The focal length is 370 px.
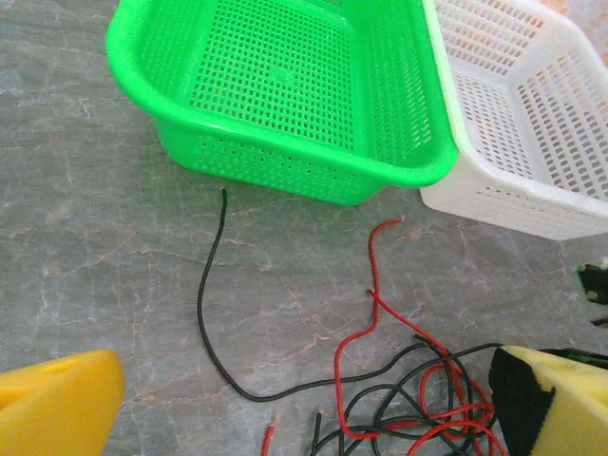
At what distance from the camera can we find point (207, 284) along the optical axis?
0.913ft

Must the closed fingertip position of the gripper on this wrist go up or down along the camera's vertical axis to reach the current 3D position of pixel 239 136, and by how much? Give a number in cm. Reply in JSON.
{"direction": "up", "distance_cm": 9.2}

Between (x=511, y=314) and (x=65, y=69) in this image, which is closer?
(x=65, y=69)

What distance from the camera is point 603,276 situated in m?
0.230

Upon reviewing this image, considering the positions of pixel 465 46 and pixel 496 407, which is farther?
pixel 465 46

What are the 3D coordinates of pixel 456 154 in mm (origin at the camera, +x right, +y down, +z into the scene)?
(122, -58, 289)

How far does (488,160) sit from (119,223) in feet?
1.376

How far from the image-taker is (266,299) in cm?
28.8

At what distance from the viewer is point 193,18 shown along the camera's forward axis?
382mm

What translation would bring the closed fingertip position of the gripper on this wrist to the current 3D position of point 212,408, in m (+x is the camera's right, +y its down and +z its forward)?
(-0.058, 0.081, 0.147)

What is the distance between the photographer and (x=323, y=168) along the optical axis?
280 millimetres

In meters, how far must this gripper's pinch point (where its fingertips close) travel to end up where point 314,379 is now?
0.193

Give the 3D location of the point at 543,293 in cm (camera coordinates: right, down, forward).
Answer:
(25.8, 6.8, 39.1)

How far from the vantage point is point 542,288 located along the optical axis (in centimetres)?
39.5

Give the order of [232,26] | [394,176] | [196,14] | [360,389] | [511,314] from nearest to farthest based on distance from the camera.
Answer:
[394,176], [360,389], [511,314], [196,14], [232,26]

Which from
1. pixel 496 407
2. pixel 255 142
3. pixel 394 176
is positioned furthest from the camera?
pixel 394 176

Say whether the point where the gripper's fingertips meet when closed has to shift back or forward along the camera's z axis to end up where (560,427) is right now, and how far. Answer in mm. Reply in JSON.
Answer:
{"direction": "back", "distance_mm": 25}

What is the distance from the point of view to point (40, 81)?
1.024ft

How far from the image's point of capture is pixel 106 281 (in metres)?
0.255

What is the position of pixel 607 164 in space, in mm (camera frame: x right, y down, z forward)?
(362, -75, 436)

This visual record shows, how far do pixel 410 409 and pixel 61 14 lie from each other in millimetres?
469

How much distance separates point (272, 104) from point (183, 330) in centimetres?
23.8

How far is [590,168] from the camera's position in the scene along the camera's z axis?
448mm

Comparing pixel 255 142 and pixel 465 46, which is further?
pixel 465 46

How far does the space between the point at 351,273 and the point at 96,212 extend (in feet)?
0.684

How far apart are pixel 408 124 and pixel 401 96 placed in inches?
1.56

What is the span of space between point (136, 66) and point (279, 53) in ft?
0.751
